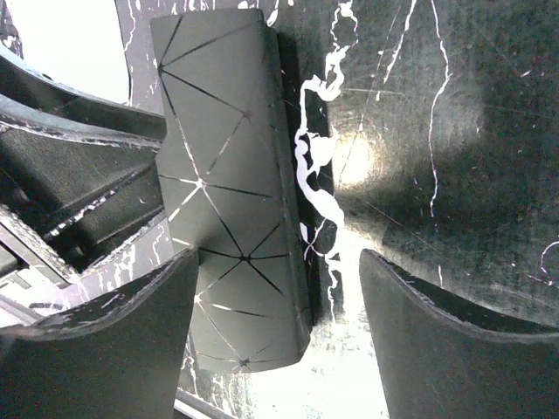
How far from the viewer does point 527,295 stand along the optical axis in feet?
0.435

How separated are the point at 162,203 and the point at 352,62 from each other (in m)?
0.105

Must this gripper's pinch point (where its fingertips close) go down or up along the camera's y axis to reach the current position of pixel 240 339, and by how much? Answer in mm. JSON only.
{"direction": "down", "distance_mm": 39}

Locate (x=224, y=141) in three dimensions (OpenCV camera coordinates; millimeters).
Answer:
(-24, -29, 139)

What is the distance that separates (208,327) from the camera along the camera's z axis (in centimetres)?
15.9

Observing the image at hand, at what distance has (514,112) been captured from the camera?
0.121 m

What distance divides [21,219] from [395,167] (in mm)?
147

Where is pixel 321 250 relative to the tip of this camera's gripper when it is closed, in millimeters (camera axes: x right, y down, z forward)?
(22, 0, 31)

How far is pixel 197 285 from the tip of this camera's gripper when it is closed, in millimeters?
39

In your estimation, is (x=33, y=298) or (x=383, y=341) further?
(x=33, y=298)

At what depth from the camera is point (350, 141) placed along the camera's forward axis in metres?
0.157

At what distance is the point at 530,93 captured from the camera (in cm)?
11.7

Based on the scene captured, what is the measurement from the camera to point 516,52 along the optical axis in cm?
11.7

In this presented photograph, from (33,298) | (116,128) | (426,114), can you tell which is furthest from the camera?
(33,298)

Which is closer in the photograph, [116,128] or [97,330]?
[97,330]

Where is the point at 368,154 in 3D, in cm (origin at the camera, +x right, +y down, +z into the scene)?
(3.8, -2.6, 15.4)

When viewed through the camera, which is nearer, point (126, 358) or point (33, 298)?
point (126, 358)

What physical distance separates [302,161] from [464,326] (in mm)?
118

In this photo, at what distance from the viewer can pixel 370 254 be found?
0.137 metres

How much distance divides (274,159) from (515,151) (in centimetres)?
9.1

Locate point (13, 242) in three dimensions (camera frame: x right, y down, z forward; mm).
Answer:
(-98, 11, 122)

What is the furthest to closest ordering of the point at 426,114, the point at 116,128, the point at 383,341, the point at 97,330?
the point at 116,128, the point at 426,114, the point at 383,341, the point at 97,330

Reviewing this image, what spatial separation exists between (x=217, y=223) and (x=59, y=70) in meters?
0.235

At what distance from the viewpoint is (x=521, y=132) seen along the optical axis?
121 mm

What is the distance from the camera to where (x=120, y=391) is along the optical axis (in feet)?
0.249

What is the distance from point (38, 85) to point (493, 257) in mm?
213

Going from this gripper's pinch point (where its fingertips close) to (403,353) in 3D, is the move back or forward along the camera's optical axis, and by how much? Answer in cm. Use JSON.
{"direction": "back", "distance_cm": 5.4}
